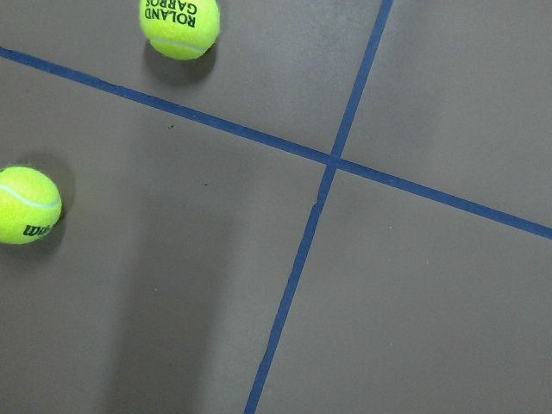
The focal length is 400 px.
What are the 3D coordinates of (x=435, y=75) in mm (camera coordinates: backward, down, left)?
(-386, -126, -154)

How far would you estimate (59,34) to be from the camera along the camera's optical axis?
38.4 cm

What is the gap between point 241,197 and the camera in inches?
15.15

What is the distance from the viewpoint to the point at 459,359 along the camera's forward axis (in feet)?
1.266

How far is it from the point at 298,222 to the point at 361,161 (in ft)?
0.279

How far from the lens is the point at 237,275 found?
385mm

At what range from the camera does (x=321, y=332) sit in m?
0.385

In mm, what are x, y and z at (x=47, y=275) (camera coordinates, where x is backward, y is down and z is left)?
(-384, 67, 221)

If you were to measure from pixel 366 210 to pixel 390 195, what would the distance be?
0.027 metres

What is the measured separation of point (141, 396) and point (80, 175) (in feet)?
0.726

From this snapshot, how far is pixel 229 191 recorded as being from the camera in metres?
0.385

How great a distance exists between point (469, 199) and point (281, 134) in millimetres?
192

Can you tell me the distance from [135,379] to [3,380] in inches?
5.07

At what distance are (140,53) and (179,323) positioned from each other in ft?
0.867

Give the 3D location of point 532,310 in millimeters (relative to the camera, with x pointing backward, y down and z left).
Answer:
(-386, 101, -248)

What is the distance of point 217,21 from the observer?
34.9 cm

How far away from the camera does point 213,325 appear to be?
38.5cm

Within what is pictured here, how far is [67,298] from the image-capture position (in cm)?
38.4
